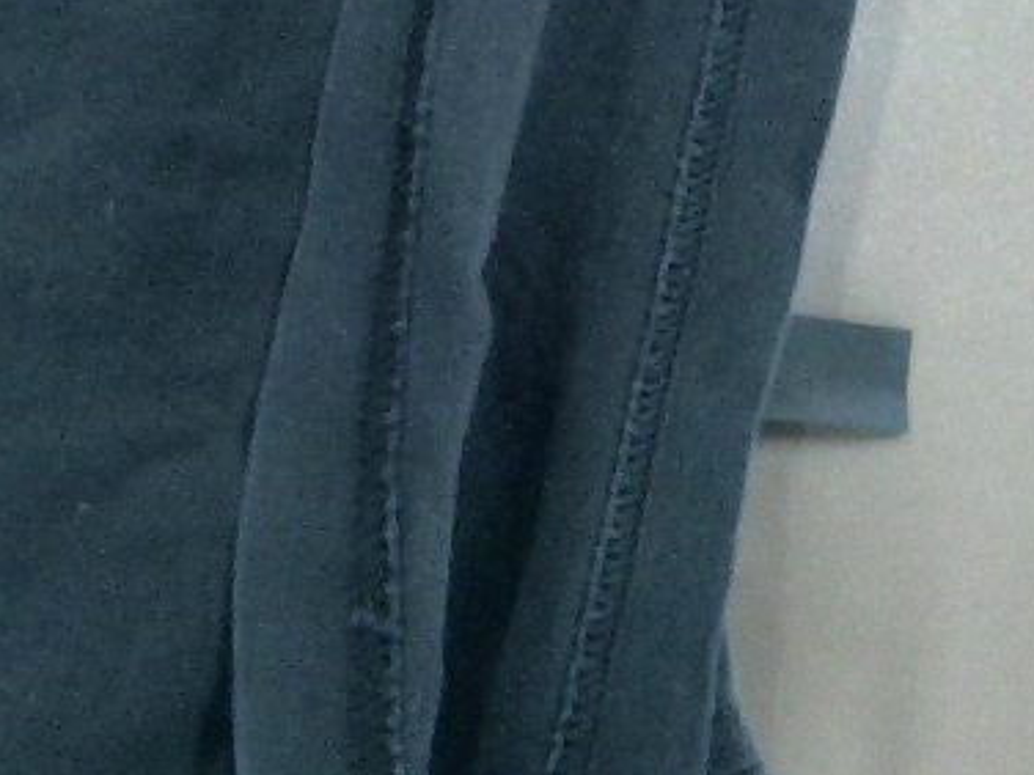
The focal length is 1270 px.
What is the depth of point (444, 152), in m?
0.182
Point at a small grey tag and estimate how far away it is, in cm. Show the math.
Position in the image: (845, 383)
Edges: (833, 434), (841, 319)
Size in pixels = sqrt((841 - 833)^2 + (434 - 319)^2) = 115 px
Real size: about 1.7 cm
Distance = focal length * real size / size in pixels = 1270 * 1.7 / 115 = 18.8 cm
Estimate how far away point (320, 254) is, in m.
0.180
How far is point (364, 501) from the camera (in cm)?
17.5
